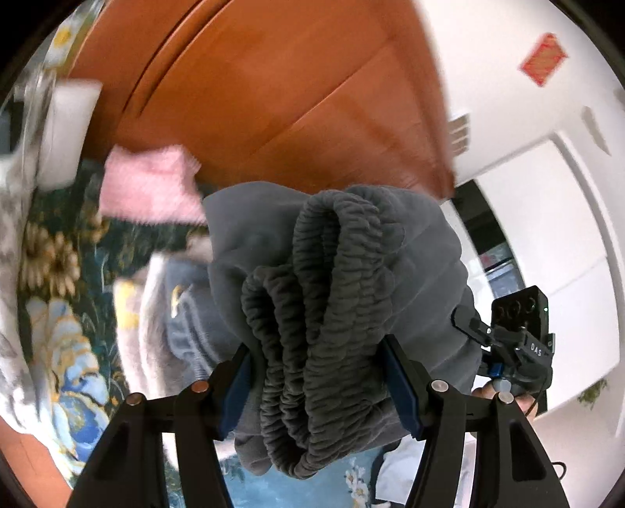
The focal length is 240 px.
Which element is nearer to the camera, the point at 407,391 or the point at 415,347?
the point at 407,391

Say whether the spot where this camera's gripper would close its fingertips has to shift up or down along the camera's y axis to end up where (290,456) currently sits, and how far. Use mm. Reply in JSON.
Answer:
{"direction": "down", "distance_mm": 68}

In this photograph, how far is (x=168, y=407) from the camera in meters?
0.064

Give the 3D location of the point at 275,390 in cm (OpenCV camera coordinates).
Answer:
(-1.9, 5.8, 10.4)

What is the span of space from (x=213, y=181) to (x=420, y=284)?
482 mm

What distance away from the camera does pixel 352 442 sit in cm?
9.7

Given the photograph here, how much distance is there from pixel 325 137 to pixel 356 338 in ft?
1.601

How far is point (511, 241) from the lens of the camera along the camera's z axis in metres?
1.325

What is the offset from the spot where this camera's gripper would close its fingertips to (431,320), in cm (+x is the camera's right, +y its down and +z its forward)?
(7.4, -0.3, 0.7)

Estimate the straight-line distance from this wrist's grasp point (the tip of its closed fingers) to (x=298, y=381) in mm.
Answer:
35

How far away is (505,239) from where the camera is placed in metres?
1.359

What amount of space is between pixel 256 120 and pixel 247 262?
0.362 metres

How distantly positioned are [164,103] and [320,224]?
35.1 cm

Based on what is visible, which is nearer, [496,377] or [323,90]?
[496,377]

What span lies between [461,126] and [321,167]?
0.822 meters

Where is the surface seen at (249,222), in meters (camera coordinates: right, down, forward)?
(-0.037, -0.026, 0.129)

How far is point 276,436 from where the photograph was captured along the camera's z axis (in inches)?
4.13

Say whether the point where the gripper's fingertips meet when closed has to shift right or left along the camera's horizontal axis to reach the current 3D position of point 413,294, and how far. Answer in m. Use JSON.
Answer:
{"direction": "right", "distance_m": 0.055}

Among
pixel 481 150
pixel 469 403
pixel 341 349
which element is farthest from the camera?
pixel 481 150

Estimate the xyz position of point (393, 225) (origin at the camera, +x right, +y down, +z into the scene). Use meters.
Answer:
(0.038, -0.021, 0.110)

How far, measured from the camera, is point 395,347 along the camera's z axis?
3.92 inches

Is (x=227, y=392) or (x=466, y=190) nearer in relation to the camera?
(x=227, y=392)

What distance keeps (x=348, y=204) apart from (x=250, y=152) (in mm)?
424

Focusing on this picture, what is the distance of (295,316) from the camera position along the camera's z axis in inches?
4.04

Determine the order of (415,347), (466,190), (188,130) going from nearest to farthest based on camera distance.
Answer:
(415,347) → (188,130) → (466,190)

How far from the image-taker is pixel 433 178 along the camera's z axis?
2.937 ft

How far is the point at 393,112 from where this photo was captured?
17.85 inches
